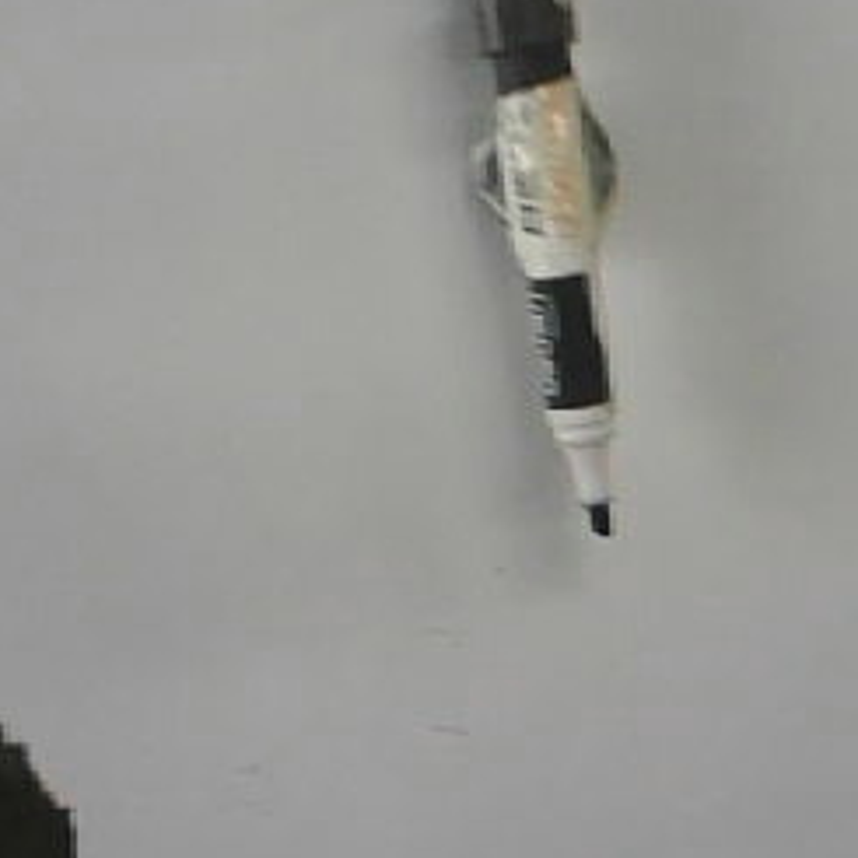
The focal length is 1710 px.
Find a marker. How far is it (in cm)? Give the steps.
Position in the image: (551, 155)
Endpoints: (499, 209), (604, 200)
Span in the image = sqrt((604 - 499)^2 + (209 - 200)^2) = 105 px
Real span ≈ 2.3 cm
Distance from the camera = focal length * real span / span in the image = 1710 * 2.3 / 105 = 37.5 cm
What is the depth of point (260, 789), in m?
0.40
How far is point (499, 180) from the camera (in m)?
0.37
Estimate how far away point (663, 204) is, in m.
0.37
